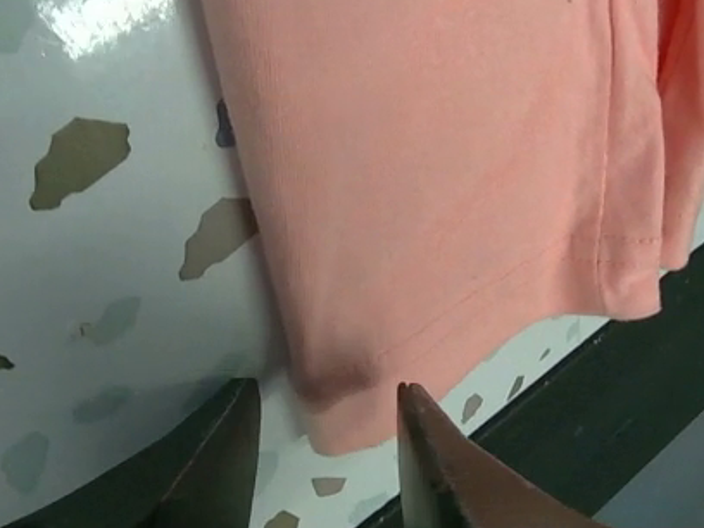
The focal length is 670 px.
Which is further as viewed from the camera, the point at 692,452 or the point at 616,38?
the point at 692,452

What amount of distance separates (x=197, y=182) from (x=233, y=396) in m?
0.04

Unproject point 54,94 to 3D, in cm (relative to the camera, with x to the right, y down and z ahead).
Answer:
(-4.5, -2.6, 10.2)

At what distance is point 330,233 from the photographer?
0.13m

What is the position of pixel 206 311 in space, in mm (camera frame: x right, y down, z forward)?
(-29, 10, 136)

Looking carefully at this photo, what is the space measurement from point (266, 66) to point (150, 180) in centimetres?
2.9

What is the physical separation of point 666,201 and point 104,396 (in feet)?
0.51

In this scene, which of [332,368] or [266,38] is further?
[332,368]

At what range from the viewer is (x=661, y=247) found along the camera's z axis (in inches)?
7.83

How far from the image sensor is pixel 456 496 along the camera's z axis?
3.23 inches

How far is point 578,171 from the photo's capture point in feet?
0.56

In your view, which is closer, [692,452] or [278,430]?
[278,430]

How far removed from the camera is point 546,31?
143 mm

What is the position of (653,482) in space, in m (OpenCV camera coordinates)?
(0.155, 0.112, 0.339)

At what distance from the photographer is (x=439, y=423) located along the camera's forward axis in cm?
11.2

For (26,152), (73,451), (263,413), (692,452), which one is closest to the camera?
(26,152)

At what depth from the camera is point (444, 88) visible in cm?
13.1

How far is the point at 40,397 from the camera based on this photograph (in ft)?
0.40

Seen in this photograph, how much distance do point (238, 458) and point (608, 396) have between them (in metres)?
0.19

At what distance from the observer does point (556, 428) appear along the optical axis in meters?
0.25

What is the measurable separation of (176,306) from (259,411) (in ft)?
0.10

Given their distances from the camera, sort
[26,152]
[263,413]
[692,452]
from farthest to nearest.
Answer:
[692,452]
[263,413]
[26,152]

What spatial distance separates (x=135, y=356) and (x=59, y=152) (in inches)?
1.69
